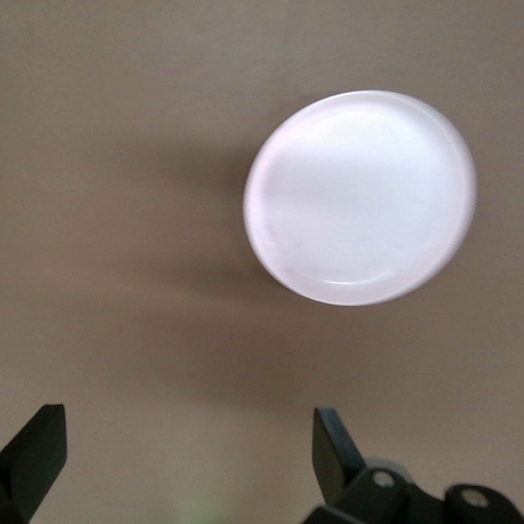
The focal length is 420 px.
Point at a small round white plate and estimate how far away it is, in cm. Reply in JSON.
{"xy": [360, 190], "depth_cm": 37.3}
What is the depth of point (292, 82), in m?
0.347
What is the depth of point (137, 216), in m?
0.403
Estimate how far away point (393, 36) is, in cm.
32.8
